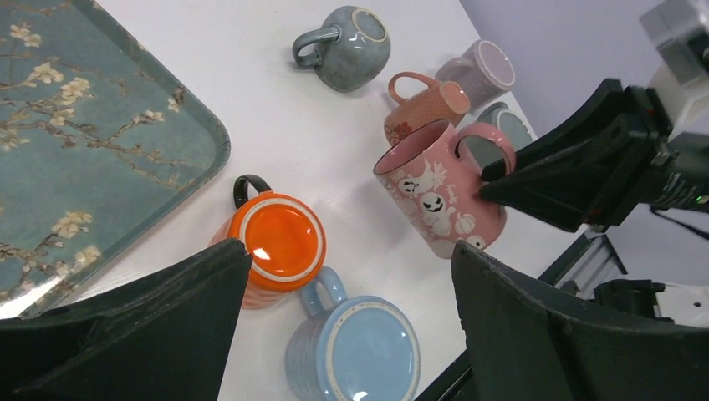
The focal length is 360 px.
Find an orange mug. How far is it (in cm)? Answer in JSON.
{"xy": [277, 225], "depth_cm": 29.3}
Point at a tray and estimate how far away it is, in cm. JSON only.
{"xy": [114, 144], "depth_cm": 32.0}
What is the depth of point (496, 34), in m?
0.821
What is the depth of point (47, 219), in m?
0.276
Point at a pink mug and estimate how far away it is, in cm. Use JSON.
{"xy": [426, 173], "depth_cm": 31.5}
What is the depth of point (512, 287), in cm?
9.1
